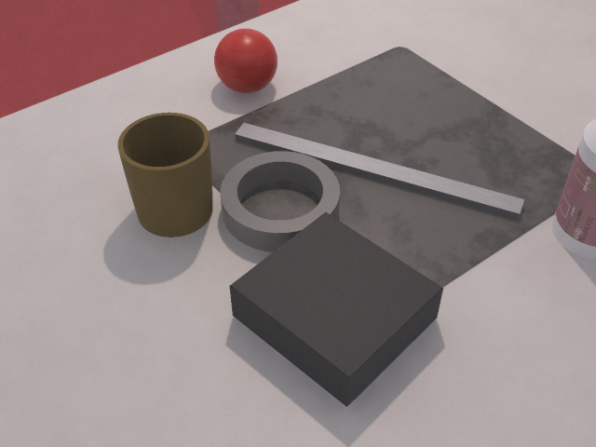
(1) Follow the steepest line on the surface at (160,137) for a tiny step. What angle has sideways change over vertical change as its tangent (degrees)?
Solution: 2
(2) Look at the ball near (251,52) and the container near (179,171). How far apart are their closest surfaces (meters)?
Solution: 0.128
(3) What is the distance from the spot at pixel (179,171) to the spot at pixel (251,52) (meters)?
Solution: 0.208
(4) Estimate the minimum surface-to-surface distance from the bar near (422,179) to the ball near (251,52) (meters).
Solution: 0.044
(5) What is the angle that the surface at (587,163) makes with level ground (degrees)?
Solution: 89
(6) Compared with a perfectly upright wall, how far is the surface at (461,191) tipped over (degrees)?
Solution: 90
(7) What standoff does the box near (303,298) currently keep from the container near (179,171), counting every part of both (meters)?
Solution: 0.090
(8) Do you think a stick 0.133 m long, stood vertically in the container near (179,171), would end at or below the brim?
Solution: no
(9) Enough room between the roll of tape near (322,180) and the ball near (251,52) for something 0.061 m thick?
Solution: yes
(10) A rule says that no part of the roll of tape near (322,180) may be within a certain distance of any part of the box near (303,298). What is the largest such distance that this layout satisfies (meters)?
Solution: 0.004
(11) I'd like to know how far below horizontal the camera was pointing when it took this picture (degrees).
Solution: 46
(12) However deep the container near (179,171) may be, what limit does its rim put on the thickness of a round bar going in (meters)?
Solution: 0.067
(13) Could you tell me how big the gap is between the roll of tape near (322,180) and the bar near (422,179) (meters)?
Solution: 0.019
